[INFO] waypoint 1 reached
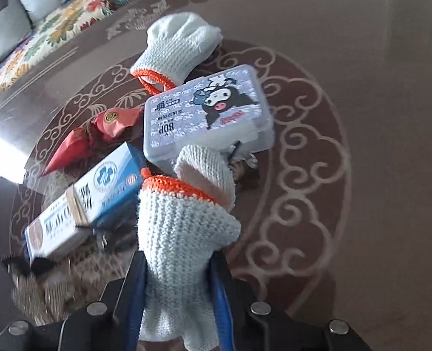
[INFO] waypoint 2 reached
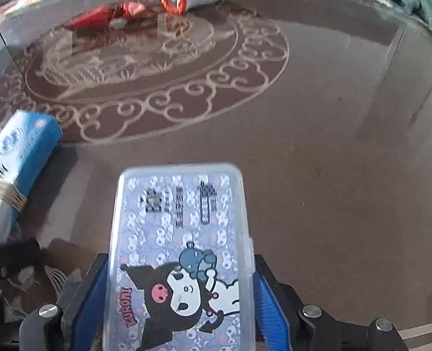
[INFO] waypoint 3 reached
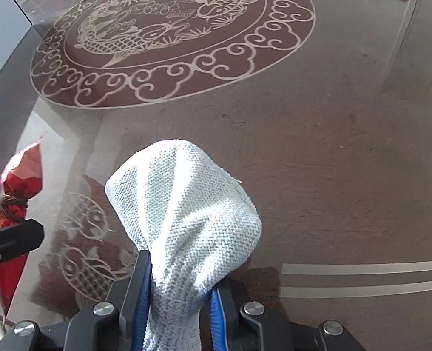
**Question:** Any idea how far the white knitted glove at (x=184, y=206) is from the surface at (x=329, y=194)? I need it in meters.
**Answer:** 0.100 m

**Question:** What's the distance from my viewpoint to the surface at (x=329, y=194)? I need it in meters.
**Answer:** 0.155 m

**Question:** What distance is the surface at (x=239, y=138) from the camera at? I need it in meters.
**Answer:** 0.178 m

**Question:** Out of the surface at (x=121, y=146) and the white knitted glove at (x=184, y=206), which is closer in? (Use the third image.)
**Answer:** the white knitted glove at (x=184, y=206)

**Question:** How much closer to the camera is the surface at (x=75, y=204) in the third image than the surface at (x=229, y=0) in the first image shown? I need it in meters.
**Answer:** 0.114 m

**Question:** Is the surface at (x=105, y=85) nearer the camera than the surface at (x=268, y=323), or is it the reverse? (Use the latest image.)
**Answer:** the surface at (x=268, y=323)

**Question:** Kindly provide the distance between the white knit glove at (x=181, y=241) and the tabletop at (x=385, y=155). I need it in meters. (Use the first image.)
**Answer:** 0.150 m

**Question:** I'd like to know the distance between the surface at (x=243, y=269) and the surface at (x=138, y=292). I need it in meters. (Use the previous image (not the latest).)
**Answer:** 0.043 m

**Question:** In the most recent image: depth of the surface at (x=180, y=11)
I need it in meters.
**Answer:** 0.257 m

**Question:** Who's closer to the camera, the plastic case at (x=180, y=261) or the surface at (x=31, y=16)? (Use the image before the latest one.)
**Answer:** the plastic case at (x=180, y=261)

